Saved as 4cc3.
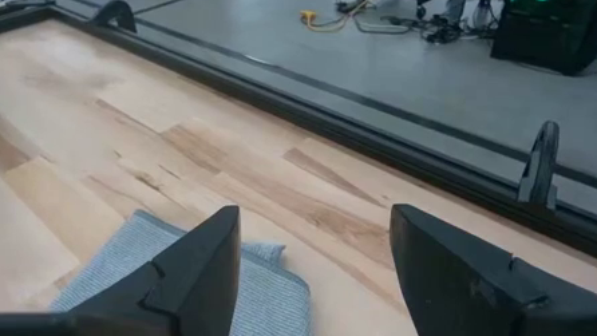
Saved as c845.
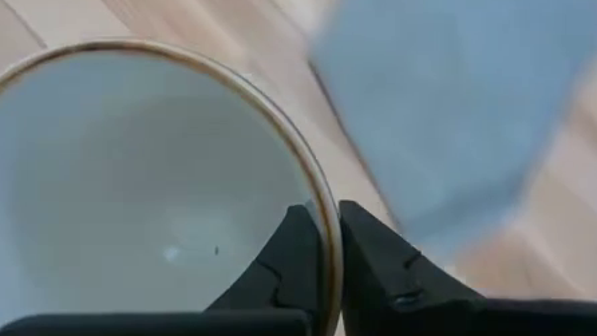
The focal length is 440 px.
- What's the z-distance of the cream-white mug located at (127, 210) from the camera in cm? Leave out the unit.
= 12.0
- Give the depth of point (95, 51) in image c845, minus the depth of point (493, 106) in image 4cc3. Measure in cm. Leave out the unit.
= -196.8
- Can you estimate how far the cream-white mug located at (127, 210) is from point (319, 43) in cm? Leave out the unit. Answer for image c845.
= 18.3
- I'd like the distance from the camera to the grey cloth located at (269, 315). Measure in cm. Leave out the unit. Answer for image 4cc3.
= 24.9
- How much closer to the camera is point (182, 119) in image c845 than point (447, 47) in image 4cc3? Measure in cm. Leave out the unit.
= 252.2
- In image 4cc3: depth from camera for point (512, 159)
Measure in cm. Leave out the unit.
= 174.7
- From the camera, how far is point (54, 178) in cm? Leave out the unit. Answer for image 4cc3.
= 36.3
